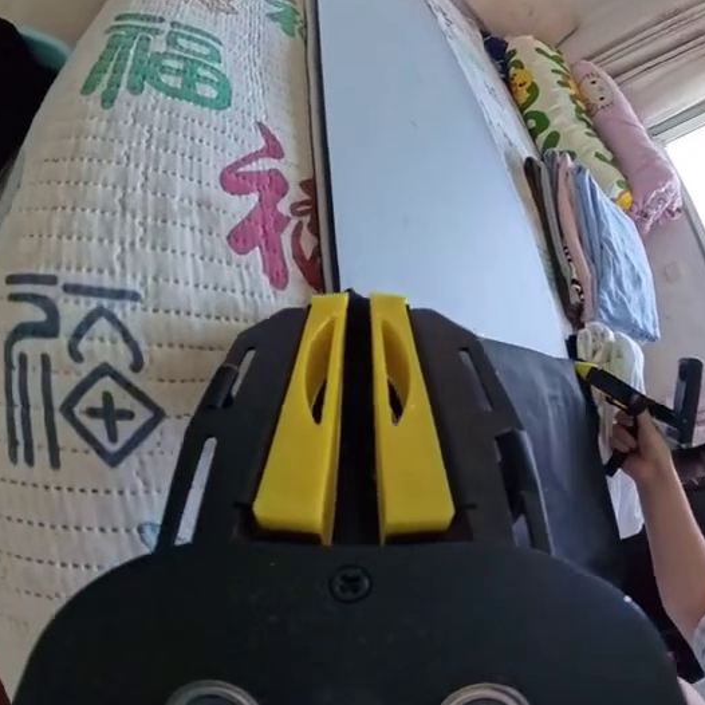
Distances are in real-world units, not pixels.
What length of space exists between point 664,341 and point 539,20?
2237mm

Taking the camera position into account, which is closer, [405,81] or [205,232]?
[205,232]

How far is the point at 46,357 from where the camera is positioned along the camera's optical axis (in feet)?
0.412

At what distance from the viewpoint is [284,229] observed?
0.732 feet

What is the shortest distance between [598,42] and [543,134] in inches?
54.49

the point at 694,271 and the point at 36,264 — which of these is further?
the point at 694,271

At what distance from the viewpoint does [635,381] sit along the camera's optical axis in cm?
60.6

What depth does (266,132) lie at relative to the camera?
0.764ft

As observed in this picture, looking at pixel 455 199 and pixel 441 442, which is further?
pixel 455 199

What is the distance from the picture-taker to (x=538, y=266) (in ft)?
2.044

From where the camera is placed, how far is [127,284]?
5.94 inches

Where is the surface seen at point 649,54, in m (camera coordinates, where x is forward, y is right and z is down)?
(1.377, 1.886, -1.765)

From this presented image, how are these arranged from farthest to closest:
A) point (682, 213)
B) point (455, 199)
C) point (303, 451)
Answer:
1. point (682, 213)
2. point (455, 199)
3. point (303, 451)

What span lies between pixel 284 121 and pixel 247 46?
0.094 m

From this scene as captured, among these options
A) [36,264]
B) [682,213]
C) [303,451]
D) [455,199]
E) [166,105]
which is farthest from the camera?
[682,213]

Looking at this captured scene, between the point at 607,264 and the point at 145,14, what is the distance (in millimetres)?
943

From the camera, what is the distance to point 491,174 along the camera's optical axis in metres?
0.570

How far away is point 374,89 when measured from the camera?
34.7 centimetres

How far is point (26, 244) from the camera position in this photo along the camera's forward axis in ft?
0.426

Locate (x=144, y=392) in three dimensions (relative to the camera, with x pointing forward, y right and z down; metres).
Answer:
(0.146, -0.088, 0.019)

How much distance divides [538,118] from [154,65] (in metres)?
1.747

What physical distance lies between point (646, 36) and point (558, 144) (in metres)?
1.468

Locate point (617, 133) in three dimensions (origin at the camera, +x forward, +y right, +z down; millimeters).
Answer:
(1308, 1277, -992)
